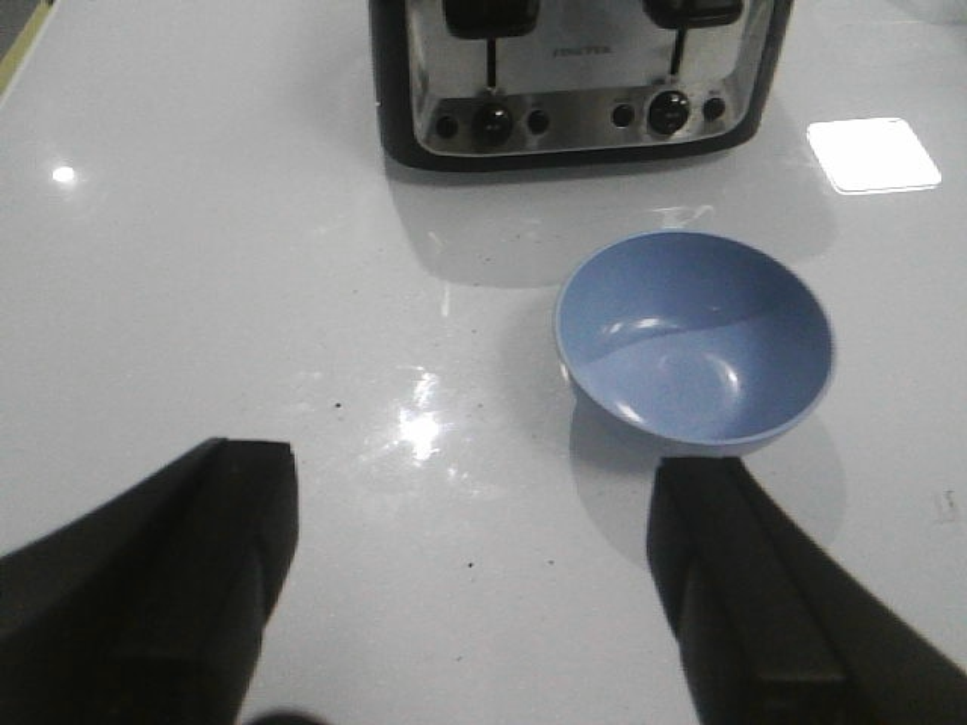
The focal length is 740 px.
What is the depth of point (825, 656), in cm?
7.2
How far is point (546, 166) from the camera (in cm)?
50.9
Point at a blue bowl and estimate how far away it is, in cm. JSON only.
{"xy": [686, 331], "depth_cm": 42.2}
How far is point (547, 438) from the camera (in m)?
0.393
